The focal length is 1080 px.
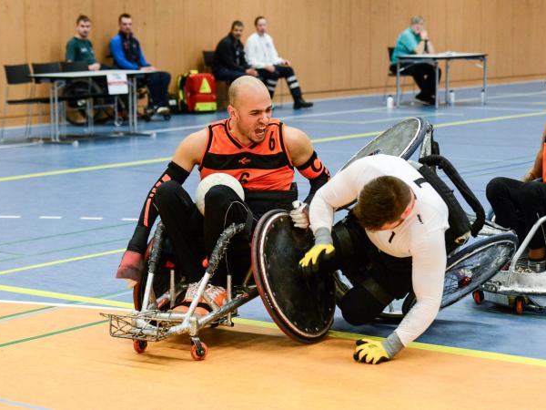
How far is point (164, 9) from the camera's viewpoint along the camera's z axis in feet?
64.1

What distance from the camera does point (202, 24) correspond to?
2021cm

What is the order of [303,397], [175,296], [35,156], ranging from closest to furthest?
[303,397] → [175,296] → [35,156]

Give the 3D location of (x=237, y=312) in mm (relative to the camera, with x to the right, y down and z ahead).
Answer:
(-186, 573, 5770)

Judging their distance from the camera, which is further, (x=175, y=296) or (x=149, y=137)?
(x=149, y=137)

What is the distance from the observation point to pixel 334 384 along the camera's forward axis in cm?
457

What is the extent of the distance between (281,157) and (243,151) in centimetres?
21

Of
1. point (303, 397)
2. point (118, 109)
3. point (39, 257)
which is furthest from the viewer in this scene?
point (118, 109)

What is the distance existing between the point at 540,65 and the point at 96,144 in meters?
17.1

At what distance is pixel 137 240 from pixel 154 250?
13 cm

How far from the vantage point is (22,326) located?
5.66m

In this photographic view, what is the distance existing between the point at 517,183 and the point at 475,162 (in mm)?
6284

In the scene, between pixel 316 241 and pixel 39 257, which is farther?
pixel 39 257

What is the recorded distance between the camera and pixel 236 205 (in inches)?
201

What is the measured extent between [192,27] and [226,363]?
15.7 m

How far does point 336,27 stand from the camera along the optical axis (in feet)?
75.1

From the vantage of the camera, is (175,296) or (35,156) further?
(35,156)

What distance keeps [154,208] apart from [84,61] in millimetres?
12124

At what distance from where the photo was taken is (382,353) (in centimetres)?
484

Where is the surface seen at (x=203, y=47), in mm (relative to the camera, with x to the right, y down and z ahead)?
(-1302, -2939, 20347)

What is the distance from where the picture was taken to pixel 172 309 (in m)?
5.21

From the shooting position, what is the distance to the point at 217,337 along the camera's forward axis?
541cm

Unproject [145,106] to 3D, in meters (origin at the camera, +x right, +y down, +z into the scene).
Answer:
(-2.26, -1.75, 19.25)
